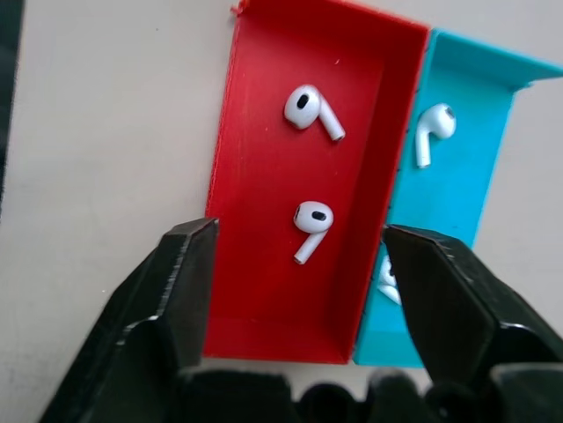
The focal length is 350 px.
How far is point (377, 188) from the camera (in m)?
0.155
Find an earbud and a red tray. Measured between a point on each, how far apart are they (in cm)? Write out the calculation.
Earbud: pixel (305, 105), depth: about 14.9 cm
Red tray: pixel (278, 308), depth: about 17.7 cm
Offset in the image plane: about 9.5 cm
Depth offset = 17.7 - 14.9 = 2.8 cm
Distance = sqrt(offset in the image plane^2 + depth offset^2) = sqrt(9.5^2 + 2.8^2) = 9.9 cm
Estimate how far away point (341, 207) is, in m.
0.174
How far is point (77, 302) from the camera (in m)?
0.162
